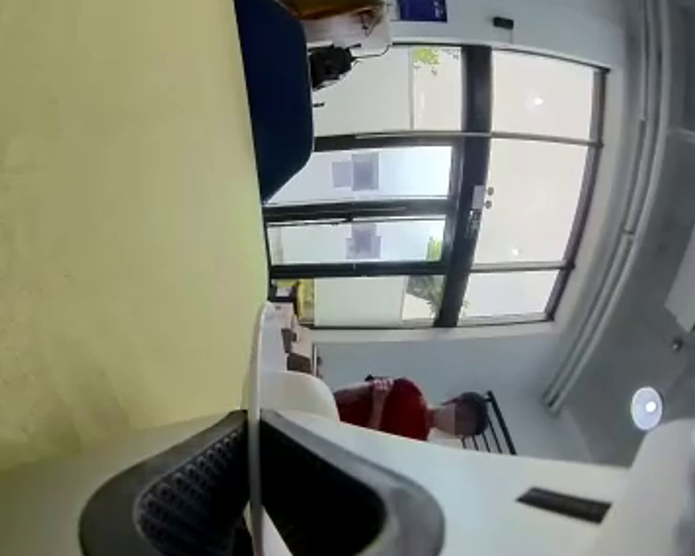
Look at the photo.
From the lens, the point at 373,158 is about 3.15 metres away.
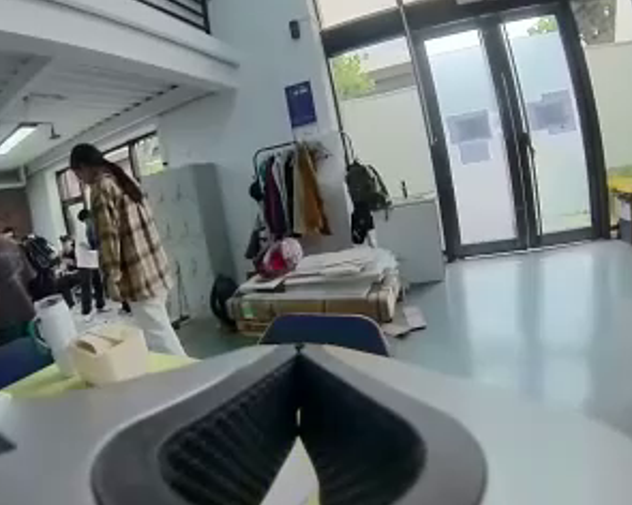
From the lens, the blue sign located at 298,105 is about 3.08 metres away.
